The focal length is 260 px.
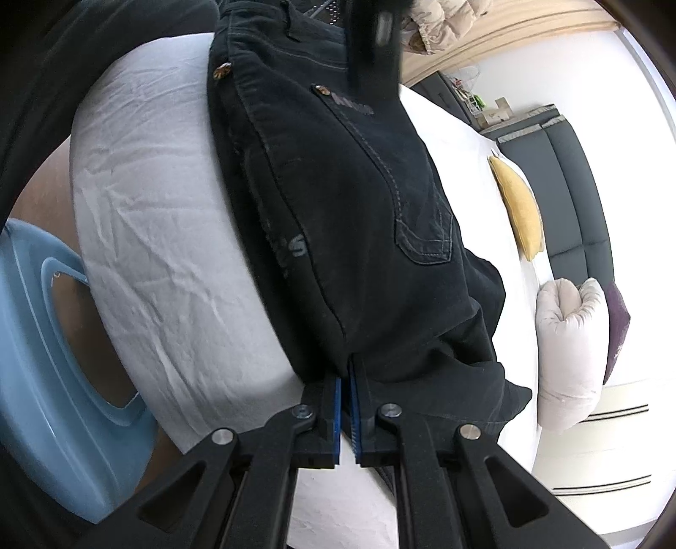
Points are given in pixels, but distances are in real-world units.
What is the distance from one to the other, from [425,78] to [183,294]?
1924mm

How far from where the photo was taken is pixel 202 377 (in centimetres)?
9.2

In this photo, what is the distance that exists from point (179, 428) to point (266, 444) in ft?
0.18

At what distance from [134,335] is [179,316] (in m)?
0.02

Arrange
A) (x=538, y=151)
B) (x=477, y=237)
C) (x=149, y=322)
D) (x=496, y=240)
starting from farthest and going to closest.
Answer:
(x=538, y=151) → (x=496, y=240) → (x=477, y=237) → (x=149, y=322)

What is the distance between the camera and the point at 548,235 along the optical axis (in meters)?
1.32

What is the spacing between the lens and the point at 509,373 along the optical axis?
1.427 ft

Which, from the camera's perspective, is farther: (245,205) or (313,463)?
(245,205)

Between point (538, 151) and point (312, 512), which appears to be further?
point (538, 151)

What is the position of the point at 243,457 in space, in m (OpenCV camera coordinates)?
(-0.028, 0.047, 0.061)

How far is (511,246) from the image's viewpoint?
2.322 ft

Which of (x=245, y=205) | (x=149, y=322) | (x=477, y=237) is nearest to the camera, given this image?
(x=149, y=322)

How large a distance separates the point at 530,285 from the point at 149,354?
4.040 ft

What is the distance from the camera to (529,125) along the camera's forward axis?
1107 millimetres

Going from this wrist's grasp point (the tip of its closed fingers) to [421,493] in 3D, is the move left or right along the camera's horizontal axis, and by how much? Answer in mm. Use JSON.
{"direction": "right", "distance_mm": 17}

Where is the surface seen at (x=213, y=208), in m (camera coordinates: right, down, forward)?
(-0.058, -0.039, 0.106)

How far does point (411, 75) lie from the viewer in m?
1.18

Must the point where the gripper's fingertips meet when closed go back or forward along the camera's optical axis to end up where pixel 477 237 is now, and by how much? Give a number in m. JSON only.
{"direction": "forward", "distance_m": 0.277}

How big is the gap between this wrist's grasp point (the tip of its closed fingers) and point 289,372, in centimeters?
2.9

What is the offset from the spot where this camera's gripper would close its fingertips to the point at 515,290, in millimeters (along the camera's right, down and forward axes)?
(488, -45, 474)

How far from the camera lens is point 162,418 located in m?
0.08

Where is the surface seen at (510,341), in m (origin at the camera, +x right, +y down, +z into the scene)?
(0.371, 0.105, 0.470)

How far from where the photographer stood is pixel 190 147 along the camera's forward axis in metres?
0.10

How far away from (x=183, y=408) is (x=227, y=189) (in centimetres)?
10.1

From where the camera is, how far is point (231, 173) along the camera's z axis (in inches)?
4.30

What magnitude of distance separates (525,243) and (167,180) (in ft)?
3.25
